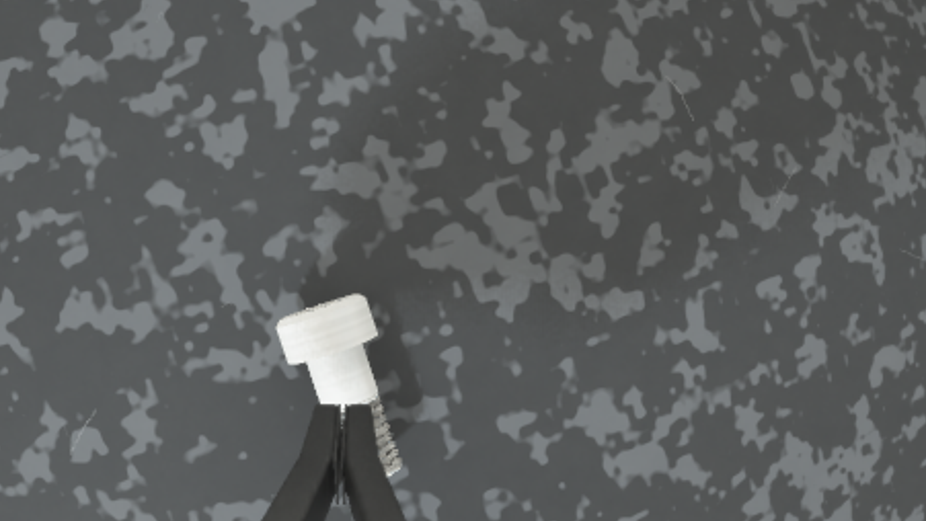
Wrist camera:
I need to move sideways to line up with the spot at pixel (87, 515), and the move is 3 inches left.
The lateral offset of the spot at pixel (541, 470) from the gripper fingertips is 2 inches right.
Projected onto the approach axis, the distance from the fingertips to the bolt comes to 1 inch.
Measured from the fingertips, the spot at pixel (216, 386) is 2 inches away.
